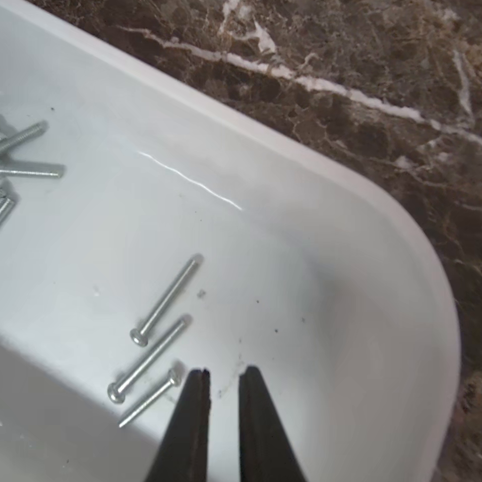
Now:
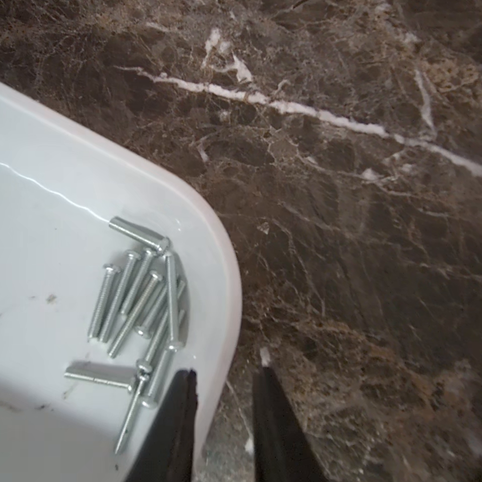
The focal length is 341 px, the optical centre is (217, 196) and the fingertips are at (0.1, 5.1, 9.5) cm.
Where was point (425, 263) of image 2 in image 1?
[460, 260]
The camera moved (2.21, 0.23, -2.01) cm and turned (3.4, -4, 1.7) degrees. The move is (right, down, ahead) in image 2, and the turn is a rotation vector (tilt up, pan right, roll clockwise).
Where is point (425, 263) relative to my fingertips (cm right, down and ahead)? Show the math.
In image 1: (460, 260)
Lens distortion: small
Without the rotation = (460, 260) rotated by (-3.4, 4, -1.7) degrees = (504, 277)
Parallax in x = 504 - 425 = 79 px
Pixels from centre = 504 - 217 = 287 px
Depth = (focal length * move right - pixels from centre * move ahead) / parallax = (341 * 2.21 - 287 * (-2.01)) / 79 = (753.61 - (-576.87)) / 79 = 1330.48 / 79 = 16.8 cm
Right of the camera ≈ 10.3 cm
Down from the camera ≈ 3.1 cm
From the fingertips = (right, down, depth) - fingertips = (10.3, 3.1, 16.8) - (0.1, 5.1, 9.5) = (10.2, -2.0, 7.3) cm
Between the fingers? no
